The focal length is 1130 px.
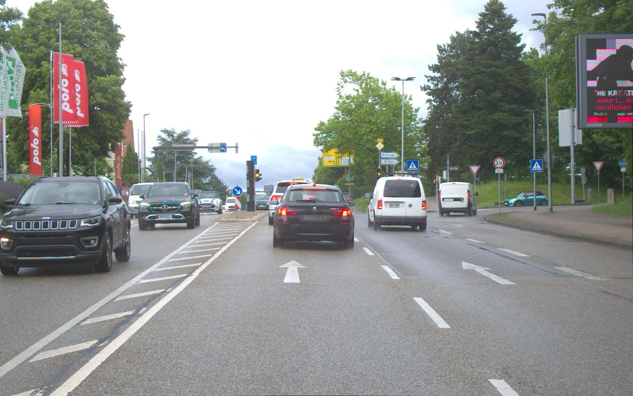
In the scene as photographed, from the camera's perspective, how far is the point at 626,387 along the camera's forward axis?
8.62 meters

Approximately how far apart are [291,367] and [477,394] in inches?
68.8

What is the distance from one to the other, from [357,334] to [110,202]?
428 inches

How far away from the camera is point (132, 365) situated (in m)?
9.37

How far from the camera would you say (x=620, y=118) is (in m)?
33.2

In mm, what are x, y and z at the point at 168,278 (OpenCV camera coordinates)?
(-2295, 1316, 17800)

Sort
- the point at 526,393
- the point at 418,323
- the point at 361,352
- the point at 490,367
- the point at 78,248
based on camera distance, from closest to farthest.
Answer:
the point at 526,393 → the point at 490,367 → the point at 361,352 → the point at 418,323 → the point at 78,248

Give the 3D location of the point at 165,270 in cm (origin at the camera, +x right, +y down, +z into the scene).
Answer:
(-256, 131, 1943)

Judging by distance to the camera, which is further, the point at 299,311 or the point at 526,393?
the point at 299,311

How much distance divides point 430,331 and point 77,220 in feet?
29.7

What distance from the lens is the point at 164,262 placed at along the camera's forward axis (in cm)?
2121

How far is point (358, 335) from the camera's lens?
36.7 feet

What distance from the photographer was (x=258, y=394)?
8.15 m

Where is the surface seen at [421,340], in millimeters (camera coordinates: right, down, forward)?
(1035, 1403, 10911)

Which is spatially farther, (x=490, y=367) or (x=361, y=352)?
(x=361, y=352)

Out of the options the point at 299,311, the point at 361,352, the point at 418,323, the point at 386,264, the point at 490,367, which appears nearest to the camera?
the point at 490,367

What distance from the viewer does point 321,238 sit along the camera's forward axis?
80.2 ft

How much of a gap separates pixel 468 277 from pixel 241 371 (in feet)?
32.7

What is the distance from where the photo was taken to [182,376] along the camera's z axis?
8757 mm

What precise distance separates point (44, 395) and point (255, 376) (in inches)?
64.8

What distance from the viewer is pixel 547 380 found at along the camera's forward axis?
901cm

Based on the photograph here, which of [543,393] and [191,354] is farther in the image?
[191,354]

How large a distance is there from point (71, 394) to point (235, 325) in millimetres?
4143
